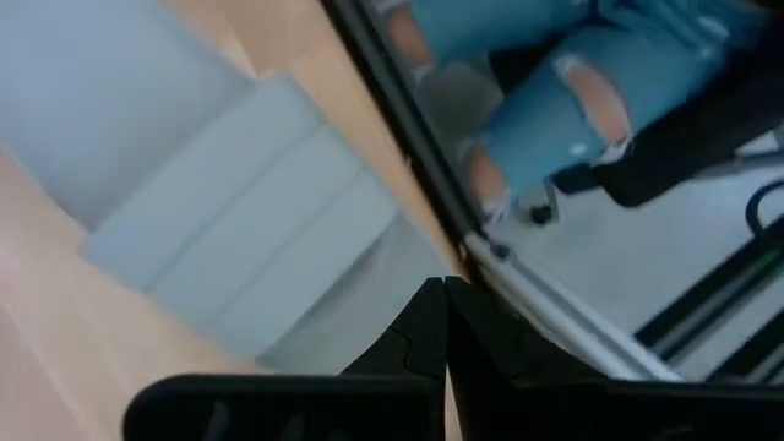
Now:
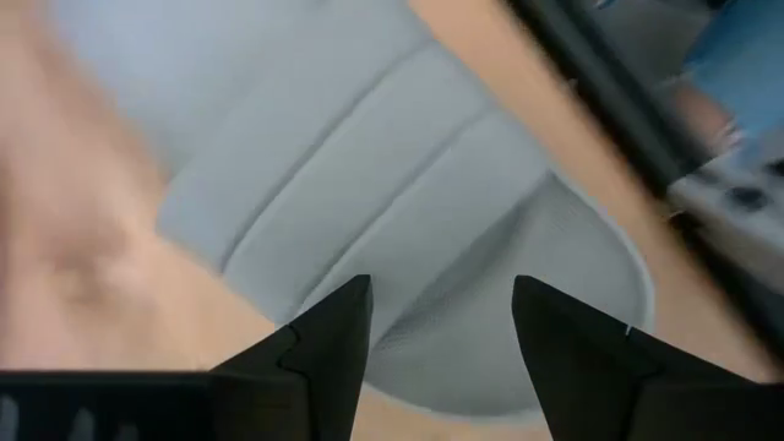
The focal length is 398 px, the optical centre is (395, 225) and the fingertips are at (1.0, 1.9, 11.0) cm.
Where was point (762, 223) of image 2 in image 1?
[507, 268]
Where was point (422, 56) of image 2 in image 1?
[318, 135]
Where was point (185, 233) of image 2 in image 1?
[110, 267]
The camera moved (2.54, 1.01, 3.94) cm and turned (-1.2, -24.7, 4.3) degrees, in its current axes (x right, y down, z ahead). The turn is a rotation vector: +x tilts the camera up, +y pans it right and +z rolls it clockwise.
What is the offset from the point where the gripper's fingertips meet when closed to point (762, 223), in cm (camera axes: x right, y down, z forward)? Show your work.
Same point in image 1: (507, 268)
Lens distortion: small
Without the rotation = (507, 268) rotated by (1.2, 24.7, -4.3) degrees = (737, 251)
Parallax in y = 251 − 223 = 28 px
Pixels from centre = 251 − 225 = 26 px
Depth = (focal length × move down − pixels from centre × move ahead) / parallax = (398 × 1.01 − 26 × 3.94) / 28 = (401.98 − 102.44) / 28 = 299.54 / 28 = 10.7 cm
Right of the camera = (x − centre x) × depth / focal length = (762 − 395) × 10.7 / 398 = 9.9 cm
Down from the camera = (y − centre y) × depth / focal length = (223 − 225) × 10.7 / 398 = -0.1 cm
From the fingertips = (right, down, depth) − fingertips = (9.9, -0.1, 10.7) − (1.0, 1.9, 11.0) = (8.9, -2.0, -0.3) cm
Would closing now pinch that exact spot? no
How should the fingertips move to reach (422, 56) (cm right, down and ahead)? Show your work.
Same point in image 1: (318, 135)
Lens distortion: small
Without the rotation = (318, 135) rotated by (1.2, 24.7, -4.3) degrees = (485, 125)
Parallax in y = 125 − 56 = 69 px
Pixels from centre = 125 − 225 = -100 px
Depth = (focal length × move down − pixels from centre × move ahead) / parallax = (398 × 1.01 − (-100) × 3.94) / 69 = (401.98 − (-394)) / 69 = 795.98 / 69 = 11.5 cm
Right of the camera = (x − centre x) × depth / focal length = (422 − 395) × 11.5 / 398 = 0.8 cm
Down from the camera = (y − centre y) × depth / focal length = (56 − 225) × 11.5 / 398 = -4.9 cm
From the fingertips = (right, down, depth) − fingertips = (0.8, -4.9, 11.5) − (1.0, 1.9, 11.0) = (-0.2, -6.8, 0.5) cm
Would closing now pinch that exact spot? no
